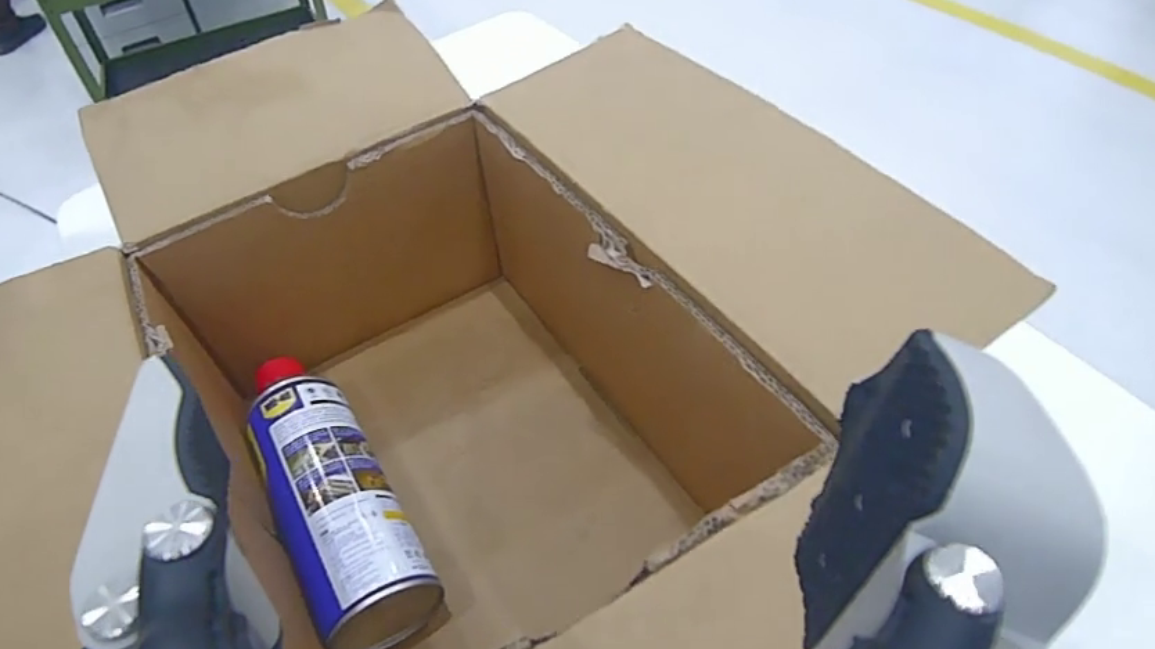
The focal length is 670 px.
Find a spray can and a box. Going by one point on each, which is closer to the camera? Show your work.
Spray can: pixel (369, 581), depth ≈ 32.6 cm
Box: pixel (596, 303), depth ≈ 39.3 cm
Compare the depths: 32.6 < 39.3
Answer: spray can
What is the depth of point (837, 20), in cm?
208.0
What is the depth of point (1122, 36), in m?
1.873
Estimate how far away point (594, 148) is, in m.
0.375
